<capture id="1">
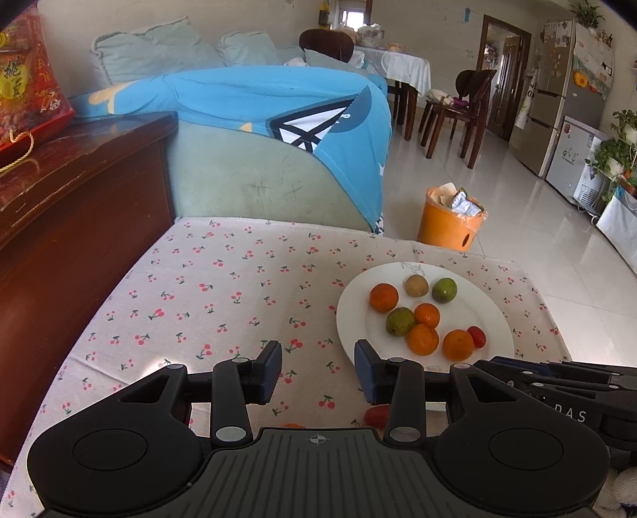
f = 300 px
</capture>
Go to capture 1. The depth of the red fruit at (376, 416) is 220 millimetres.
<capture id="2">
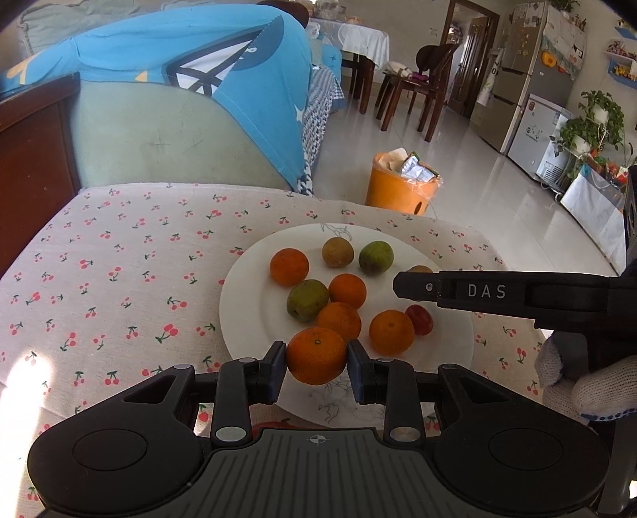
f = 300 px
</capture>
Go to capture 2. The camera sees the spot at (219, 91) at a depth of 255 millimetres.
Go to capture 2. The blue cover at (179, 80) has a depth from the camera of 242 millimetres.
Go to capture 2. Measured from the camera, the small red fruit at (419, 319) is 223 millimetres away.
